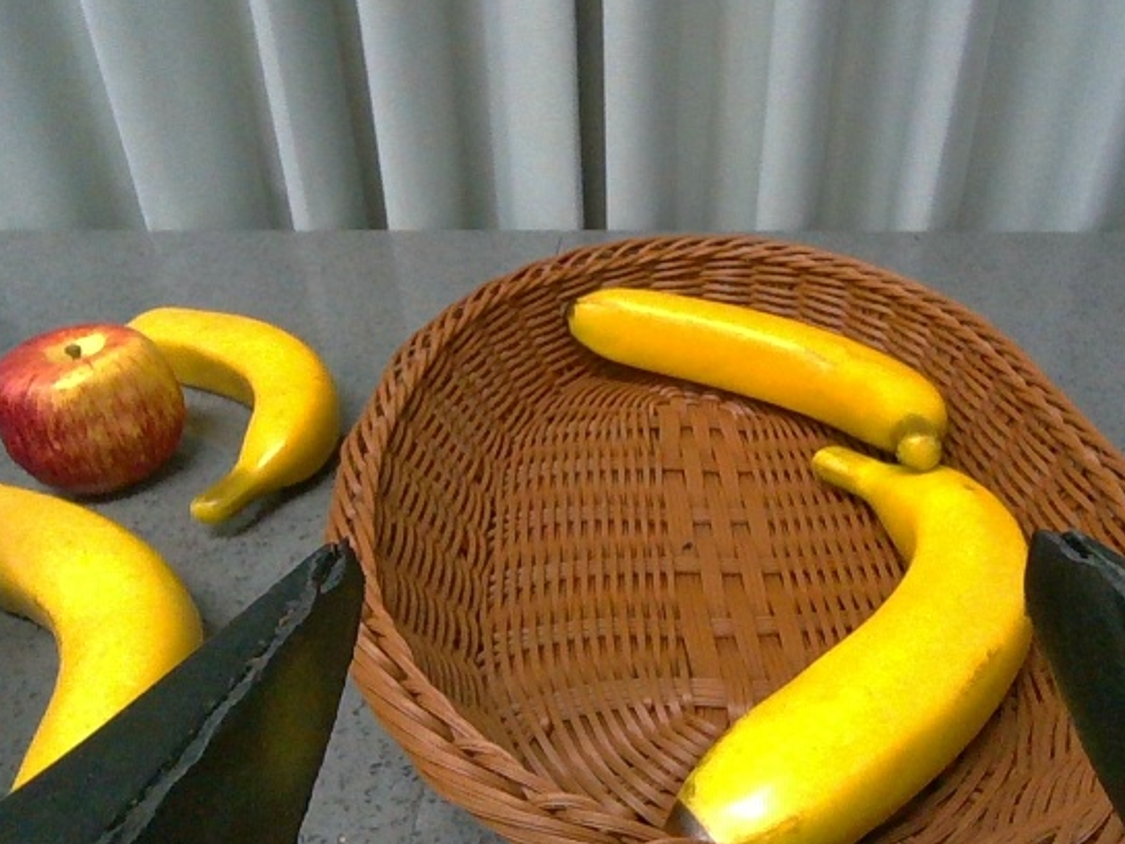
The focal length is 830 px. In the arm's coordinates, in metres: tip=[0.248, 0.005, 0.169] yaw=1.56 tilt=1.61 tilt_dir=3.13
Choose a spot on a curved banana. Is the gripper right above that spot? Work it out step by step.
Curved banana: at (29, 553)
Spot straight below the gripper: below the image
Error right in the image ≈ -0.211 m
Error up in the image ≈ 0.142 m
Image right, in the arm's axes = (cos(yaw), sin(yaw)) = (cos(1.56), sin(1.56)) = (0.011, 1.000)
Image up, in the arm's axes = (-sin(yaw), cos(yaw)) = (-1.000, 0.011)
Move = error right × image right + error up × image up = -0.211 × (0.011, 1.000) + 0.142 × (-1.000, 0.011) = (-0.144, -0.209) m
Target = tip + move = (0.248, 0.005) + (-0.144, -0.209) = (0.104, -0.204) m
Length of the move = √((-0.144)² + (-0.209)²) = 0.254 m
Lined up (within 0.02 m)? 0.254 ≥ 0.02, so no
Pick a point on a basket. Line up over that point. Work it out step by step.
Basket: at (609, 553)
Spot straight below the gripper: below the image
Error right in the image ≈ -0.010 m
Error up in the image ≈ 0.168 m
Image right, in the arm's axes = (cos(yaw), sin(yaw)) = (cos(1.56), sin(1.56)) = (0.011, 1.000)
Image up, in the arm's axes = (-sin(yaw), cos(yaw)) = (-1.000, 0.011)
Move = error right × image right + error up × image up = -0.010 × (0.011, 1.000) + 0.168 × (-1.000, 0.011) = (-0.168, -0.008) m
Target = tip + move = (0.248, 0.005) + (-0.168, -0.008) = (0.080, -0.003) m
Length of the move = √((-0.168)² + (-0.008)²) = 0.168 m
Lined up already (within 0.02 m)? 0.168 ≥ 0.02, so no
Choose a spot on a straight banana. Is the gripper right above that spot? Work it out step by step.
Straight banana: at (801, 367)
Spot straight below the gripper: below the image
Error right in the image ≈ 0.076 m
Error up in the image ≈ 0.247 m
Image right, in the arm's axes = (cos(yaw), sin(yaw)) = (cos(1.56), sin(1.56)) = (0.011, 1.000)
Image up, in the arm's axes = (-sin(yaw), cos(yaw)) = (-1.000, 0.011)
Move = error right × image right + error up × image up = 0.076 × (0.011, 1.000) + 0.247 × (-1.000, 0.011) = (-0.246, 0.079) m
Target = tip + move = (0.248, 0.005) + (-0.246, 0.079) = (0.002, 0.084) m
Length of the move = √((-0.246)² + 0.079²) = 0.258 m
Lined up (within 0.02 m)? 0.258 ≥ 0.02, so no
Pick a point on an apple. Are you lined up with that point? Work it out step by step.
Apple: at (89, 412)
Spot straight below the gripper: below the image
Error right in the image ≈ -0.224 m
Error up in the image ≈ 0.214 m
Image right, in the arm's axes = (cos(yaw), sin(yaw)) = (cos(1.56), sin(1.56)) = (0.011, 1.000)
Image up, in the arm's axes = (-sin(yaw), cos(yaw)) = (-1.000, 0.011)
Move = error right × image right + error up × image up = -0.224 × (0.011, 1.000) + 0.214 × (-1.000, 0.011) = (-0.216, -0.222) m
Target = tip + move = (0.248, 0.005) + (-0.216, -0.222) = (0.032, -0.217) m
Length of the move = √((-0.216)² + (-0.222)²) = 0.310 m
Lined up (within 0.02 m)? 0.310 ≥ 0.02, so no
